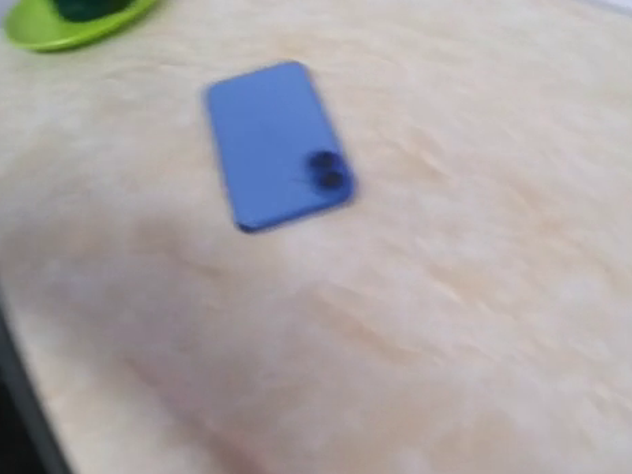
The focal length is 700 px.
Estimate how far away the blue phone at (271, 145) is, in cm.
42.0
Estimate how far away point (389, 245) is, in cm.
36.3
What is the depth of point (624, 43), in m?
0.45
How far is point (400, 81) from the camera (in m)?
0.45
